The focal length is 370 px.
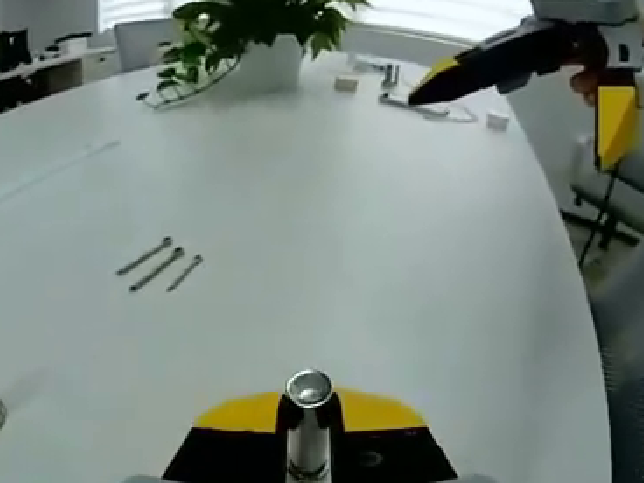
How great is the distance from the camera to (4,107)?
232.3cm

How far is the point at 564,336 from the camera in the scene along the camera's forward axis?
0.703ft

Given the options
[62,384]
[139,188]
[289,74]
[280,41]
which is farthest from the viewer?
[289,74]

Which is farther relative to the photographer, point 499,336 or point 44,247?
point 44,247

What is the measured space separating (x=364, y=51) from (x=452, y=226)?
217.9cm

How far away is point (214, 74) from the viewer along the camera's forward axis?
70.6 centimetres

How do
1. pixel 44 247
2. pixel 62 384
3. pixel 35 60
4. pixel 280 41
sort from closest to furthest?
pixel 62 384 → pixel 44 247 → pixel 280 41 → pixel 35 60

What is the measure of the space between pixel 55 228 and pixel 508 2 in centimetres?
239.6

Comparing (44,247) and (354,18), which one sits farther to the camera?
(354,18)

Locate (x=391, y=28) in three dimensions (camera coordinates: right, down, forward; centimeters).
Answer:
(45.2, -132.8, 202.1)

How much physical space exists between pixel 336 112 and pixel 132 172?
387mm

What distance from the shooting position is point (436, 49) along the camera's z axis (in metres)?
1.954

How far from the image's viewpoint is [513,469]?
5.42 inches

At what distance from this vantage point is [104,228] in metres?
0.274

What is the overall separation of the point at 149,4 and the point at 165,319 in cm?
367.6

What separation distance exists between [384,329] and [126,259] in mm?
187

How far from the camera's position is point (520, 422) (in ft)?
0.528

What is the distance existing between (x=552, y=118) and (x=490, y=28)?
652mm

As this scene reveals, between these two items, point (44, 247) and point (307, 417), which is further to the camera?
point (44, 247)

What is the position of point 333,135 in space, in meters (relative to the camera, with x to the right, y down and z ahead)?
(0.017, -0.151, 0.514)

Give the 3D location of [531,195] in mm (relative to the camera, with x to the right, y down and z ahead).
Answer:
(265, -56, 412)

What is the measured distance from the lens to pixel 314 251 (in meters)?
0.277

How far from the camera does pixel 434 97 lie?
0.242m
